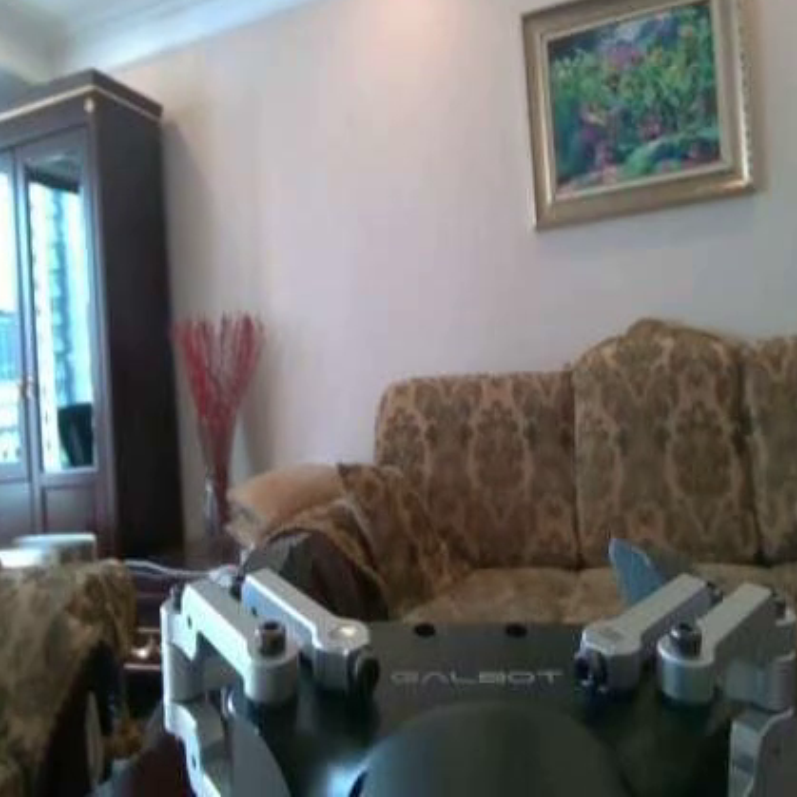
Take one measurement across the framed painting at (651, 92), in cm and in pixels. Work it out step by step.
Real size ≈ 78.3 cm
Edge pixels: (528, 101), (747, 86)
Apparent size = sqrt((747 - 528)^2 + (101 - 86)^2) = 220 px
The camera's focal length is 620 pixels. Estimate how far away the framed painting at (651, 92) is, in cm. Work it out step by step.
Depth = focal length * real size / apparent size = 620 * 78.3 / 220 = 220.7 cm
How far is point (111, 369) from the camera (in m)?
2.62
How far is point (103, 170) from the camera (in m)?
2.65
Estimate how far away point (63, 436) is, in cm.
270.7
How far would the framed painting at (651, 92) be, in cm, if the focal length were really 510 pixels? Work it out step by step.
Depth = focal length * real size / apparent size = 510 * 78.3 / 220 = 181.5 cm
